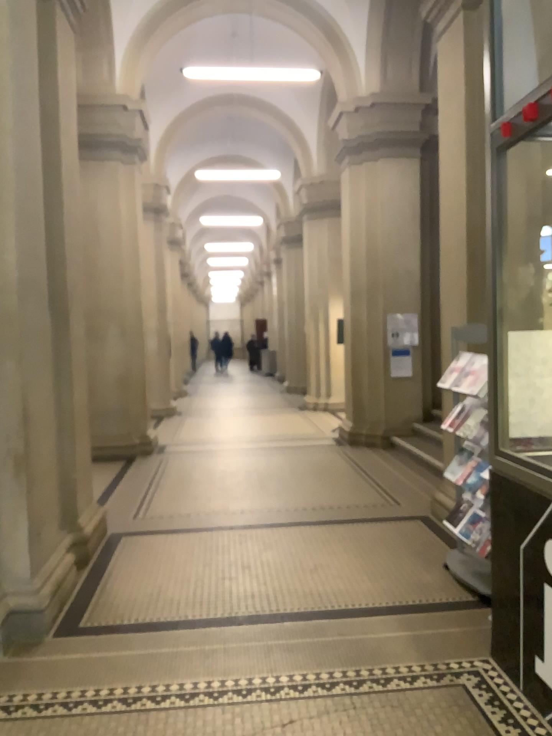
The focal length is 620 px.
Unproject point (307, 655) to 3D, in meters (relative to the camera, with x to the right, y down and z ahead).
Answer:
(0.16, 1.44, 3.01)

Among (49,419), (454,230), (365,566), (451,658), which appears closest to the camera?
(451,658)

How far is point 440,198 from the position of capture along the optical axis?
4.93 meters

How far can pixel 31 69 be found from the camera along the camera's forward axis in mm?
3857

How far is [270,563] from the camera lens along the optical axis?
13.7 ft

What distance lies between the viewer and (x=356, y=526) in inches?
192

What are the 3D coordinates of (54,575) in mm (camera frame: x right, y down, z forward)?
(-1266, 1236, 3564)

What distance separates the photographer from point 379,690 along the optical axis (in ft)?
8.91

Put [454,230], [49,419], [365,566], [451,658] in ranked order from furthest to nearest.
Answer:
[454,230] → [365,566] → [49,419] → [451,658]

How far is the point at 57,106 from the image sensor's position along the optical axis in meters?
4.36

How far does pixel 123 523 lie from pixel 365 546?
194cm

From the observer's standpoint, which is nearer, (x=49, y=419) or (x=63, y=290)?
(x=49, y=419)

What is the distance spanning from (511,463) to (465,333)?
1.56m

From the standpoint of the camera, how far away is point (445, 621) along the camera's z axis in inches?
131

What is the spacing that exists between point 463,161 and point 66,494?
149 inches

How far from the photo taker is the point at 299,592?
12.2 feet

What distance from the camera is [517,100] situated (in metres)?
3.75

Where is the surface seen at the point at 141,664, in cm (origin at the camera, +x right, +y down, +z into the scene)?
(-64, 146, 298)

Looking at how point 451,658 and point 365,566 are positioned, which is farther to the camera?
point 365,566

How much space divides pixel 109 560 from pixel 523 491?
2.86 metres

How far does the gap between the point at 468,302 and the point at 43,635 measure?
3.55 meters

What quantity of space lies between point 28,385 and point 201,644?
64.7 inches
